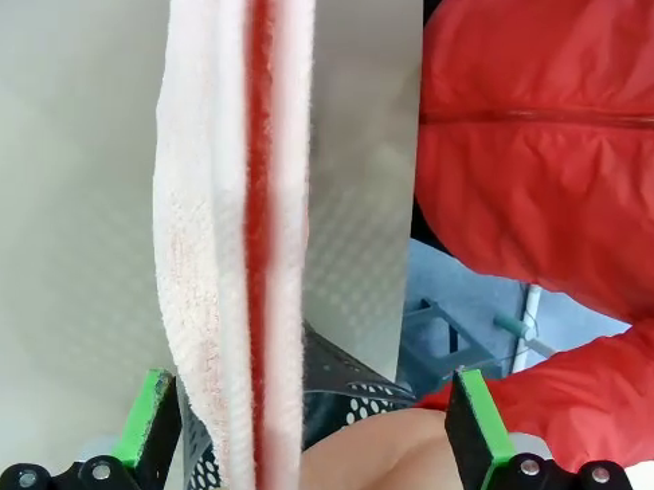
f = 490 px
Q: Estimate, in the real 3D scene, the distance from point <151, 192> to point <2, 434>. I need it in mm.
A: ~348 mm
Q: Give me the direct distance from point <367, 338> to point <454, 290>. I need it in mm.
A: ~1260 mm
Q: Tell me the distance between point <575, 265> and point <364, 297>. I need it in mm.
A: ~262 mm
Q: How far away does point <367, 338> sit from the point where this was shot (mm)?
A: ~608 mm
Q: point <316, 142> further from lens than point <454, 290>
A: No
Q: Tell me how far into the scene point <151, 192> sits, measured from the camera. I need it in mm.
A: ~471 mm
